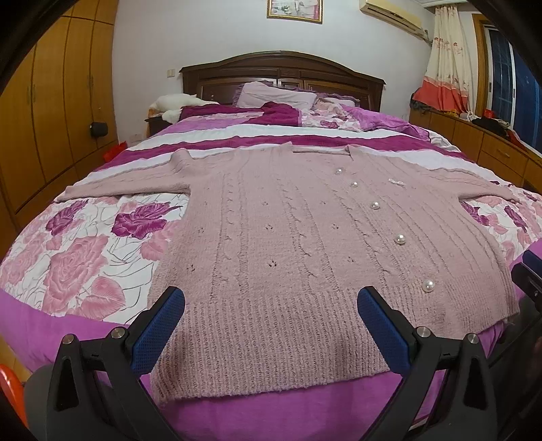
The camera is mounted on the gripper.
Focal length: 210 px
Give me the direct distance from the pink knitted sweater at (288, 258) to the dark wooden headboard at (281, 68).
about 2114 mm
Give me the direct distance from the spot at pixel (155, 293) to the spot at pixel (161, 341).
about 71 mm
Give me the direct distance from the spot at pixel (209, 200) to the spot at pixel (434, 240).
about 283 mm
Give me the direct distance from the spot at pixel (219, 241) to the spot at pixel (367, 142).
about 649 mm
